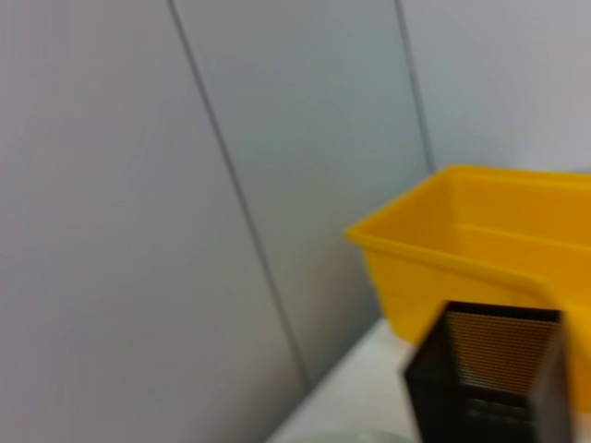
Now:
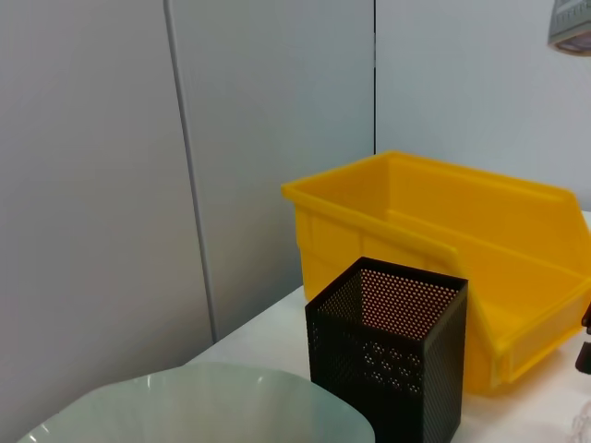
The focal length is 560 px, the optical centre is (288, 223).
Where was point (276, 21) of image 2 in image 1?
[306, 63]
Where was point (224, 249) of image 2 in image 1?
[300, 298]
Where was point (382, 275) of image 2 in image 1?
[472, 316]
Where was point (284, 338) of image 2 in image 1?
[378, 380]
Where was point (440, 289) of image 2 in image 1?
[536, 322]
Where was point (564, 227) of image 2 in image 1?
out of view
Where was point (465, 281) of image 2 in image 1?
[562, 312]
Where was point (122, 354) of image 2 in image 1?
[224, 426]
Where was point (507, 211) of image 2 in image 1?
[586, 212]
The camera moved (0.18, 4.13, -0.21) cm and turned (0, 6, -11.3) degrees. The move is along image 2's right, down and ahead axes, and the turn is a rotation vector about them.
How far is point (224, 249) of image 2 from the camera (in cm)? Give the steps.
Same point in image 1: (300, 298)
Lens distortion: small
Without the rotation = (300, 298) rotated by (0, -6, 11.3) degrees = (227, 293)
Shift in y = 293 − 249 = 44 px
Pixels from centre = 293 − 223 = 70 px
Depth = (focal length × move down − pixels from centre × move ahead) ÷ shift = (560 × 4.13 − 70 × (-0.21)) ÷ 44 = (2312.8 − (-14.7)) ÷ 44 = 2327.5 ÷ 44 = 52.9 cm
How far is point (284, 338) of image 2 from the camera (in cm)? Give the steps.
Same point in image 1: (378, 380)
Lens distortion: small
Without the rotation = (378, 380) rotated by (0, -6, 11.3) degrees = (287, 387)
Shift in y = 387 − 338 = 49 px
Pixels from centre = 387 − 223 = 164 px
Depth = (focal length × move down − pixels from centre × move ahead) ÷ shift = (560 × 4.13 − 164 × (-0.21)) ÷ 49 = (2312.8 − (-34.44)) ÷ 49 = 2347.24 ÷ 49 = 47.9 cm
